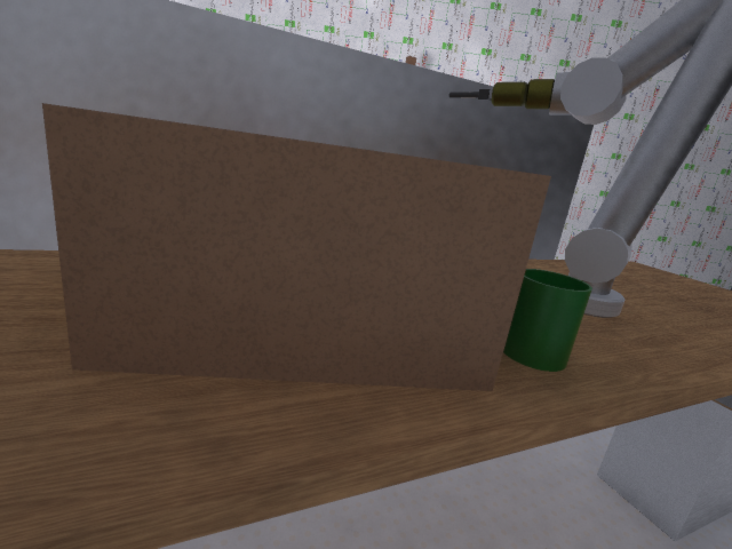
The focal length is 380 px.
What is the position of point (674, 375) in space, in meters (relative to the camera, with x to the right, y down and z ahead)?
(0.397, 0.130, 0.489)

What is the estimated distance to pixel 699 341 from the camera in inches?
24.48

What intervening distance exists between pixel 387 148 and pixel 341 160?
2.780 ft

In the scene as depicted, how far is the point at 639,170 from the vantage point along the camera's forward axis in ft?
2.002

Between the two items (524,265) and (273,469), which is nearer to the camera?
(273,469)

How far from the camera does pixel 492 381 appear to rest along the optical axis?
0.393 m

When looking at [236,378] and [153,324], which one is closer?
[153,324]

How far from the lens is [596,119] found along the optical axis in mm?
710

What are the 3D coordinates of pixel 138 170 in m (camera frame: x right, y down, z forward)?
(-0.175, -0.080, 0.293)

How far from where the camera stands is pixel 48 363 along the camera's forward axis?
343 millimetres

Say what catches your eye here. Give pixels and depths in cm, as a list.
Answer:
- mug (547,319): 43.7 cm

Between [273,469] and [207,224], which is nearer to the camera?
[273,469]

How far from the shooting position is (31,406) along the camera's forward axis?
11.42 inches

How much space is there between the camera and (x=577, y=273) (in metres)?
0.674

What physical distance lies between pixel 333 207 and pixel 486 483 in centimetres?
121.1

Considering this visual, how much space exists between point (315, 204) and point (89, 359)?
0.244 metres

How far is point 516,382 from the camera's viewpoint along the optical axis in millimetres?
420

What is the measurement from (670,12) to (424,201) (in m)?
0.597
